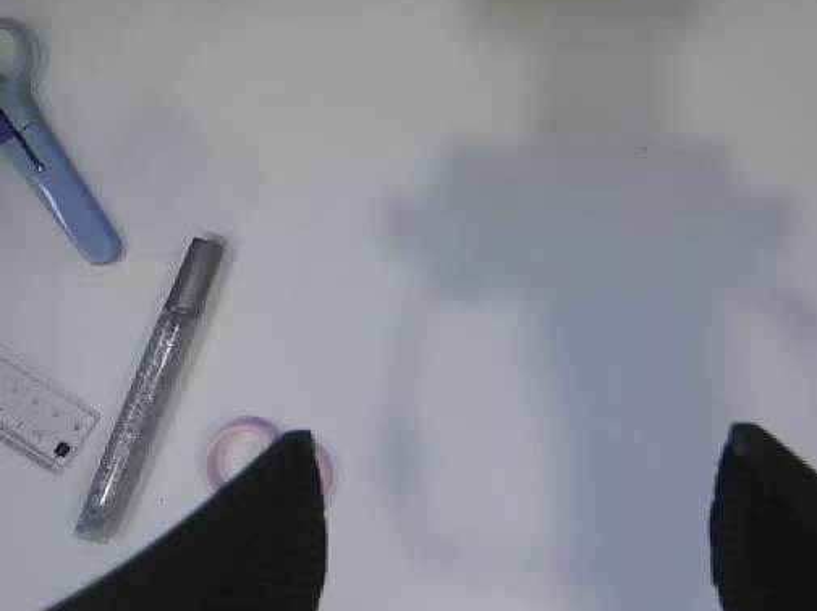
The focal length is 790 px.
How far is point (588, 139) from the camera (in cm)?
34.4
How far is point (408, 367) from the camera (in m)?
0.337
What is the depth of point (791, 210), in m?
0.338
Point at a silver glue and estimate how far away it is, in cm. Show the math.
Location: (149, 385)
Edge pixels: (91, 540), (212, 239)
Apparent span = √((212 - 91)² + (540 - 239)²) = 324 px
Real span ≈ 13.1 cm
Distance = focal length · real span / apparent span = 790 · 13.1 / 324 = 31.9 cm
